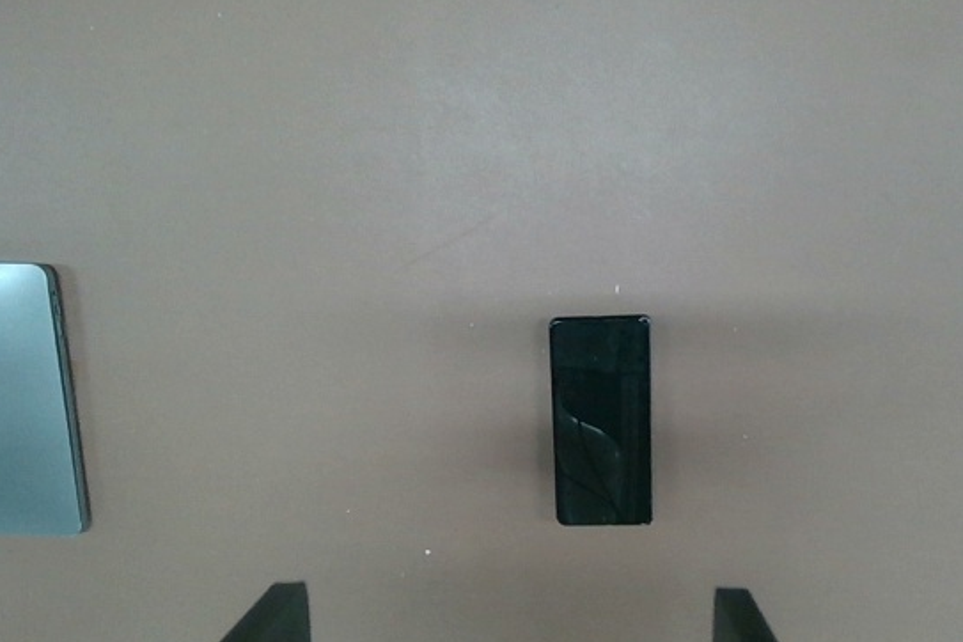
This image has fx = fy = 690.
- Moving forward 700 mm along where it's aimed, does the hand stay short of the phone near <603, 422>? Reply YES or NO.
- NO
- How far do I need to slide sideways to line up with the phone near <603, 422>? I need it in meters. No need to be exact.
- right: 0.04 m
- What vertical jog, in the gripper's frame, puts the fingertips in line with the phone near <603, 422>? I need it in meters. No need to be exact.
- down: 0.03 m
